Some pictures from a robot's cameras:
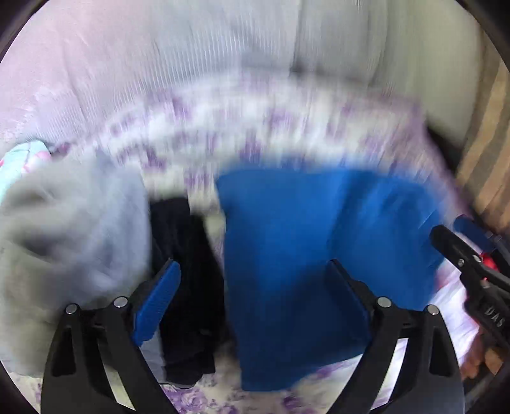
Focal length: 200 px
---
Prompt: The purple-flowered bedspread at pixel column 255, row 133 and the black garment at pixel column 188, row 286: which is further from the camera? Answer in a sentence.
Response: For the purple-flowered bedspread at pixel column 255, row 133 versus the black garment at pixel column 188, row 286, the deeper object is the purple-flowered bedspread.

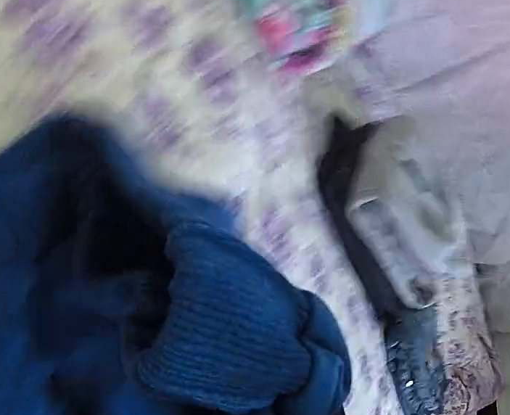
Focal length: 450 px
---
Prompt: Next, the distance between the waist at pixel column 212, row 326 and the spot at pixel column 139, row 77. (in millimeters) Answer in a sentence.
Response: In the real scene, the waist at pixel column 212, row 326 and the spot at pixel column 139, row 77 are separated by 207 mm, point to point.

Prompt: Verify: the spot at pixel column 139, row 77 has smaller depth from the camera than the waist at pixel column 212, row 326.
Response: No

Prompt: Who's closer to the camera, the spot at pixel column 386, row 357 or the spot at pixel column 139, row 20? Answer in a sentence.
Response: Of the spot at pixel column 386, row 357 and the spot at pixel column 139, row 20, the one in front from the camera's view is the spot at pixel column 139, row 20.

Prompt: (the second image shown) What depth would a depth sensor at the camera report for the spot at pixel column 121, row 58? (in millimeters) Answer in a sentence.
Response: The distance from the camera to the spot at pixel column 121, row 58 is 249 mm.

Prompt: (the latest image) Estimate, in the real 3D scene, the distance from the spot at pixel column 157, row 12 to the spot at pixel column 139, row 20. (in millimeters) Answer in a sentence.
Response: The Euclidean distance from the spot at pixel column 157, row 12 to the spot at pixel column 139, row 20 measures 26 mm.

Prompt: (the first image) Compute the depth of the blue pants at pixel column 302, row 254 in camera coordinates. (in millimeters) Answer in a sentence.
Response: In camera coordinates, the blue pants at pixel column 302, row 254 have a depth of 113 mm.

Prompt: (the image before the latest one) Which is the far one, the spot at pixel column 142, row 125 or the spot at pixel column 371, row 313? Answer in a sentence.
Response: Of the two, the spot at pixel column 142, row 125 and the spot at pixel column 371, row 313, the farther is the spot at pixel column 142, row 125.

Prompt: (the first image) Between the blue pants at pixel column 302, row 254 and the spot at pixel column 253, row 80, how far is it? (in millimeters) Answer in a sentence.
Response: Measured in 3D, the distance from the spot at pixel column 253, row 80 to the blue pants at pixel column 302, row 254 is 319 mm.

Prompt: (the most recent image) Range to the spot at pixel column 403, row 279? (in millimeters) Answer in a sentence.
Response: The distance between the lens and the spot at pixel column 403, row 279 is 586 mm.

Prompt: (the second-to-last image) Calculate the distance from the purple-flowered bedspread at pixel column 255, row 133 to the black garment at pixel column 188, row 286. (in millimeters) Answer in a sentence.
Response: The direct distance between the purple-flowered bedspread at pixel column 255, row 133 and the black garment at pixel column 188, row 286 works out to 233 mm.

